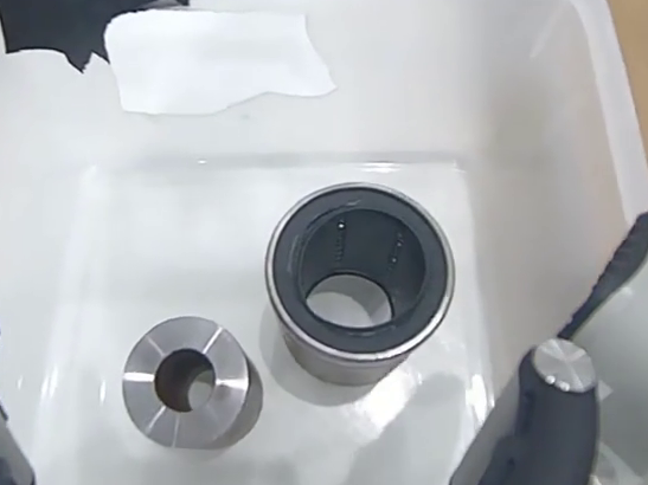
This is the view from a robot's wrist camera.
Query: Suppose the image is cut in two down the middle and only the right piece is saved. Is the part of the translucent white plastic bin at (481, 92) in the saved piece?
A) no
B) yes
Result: B) yes
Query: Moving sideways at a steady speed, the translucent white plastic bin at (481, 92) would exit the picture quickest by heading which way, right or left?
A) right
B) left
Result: A) right
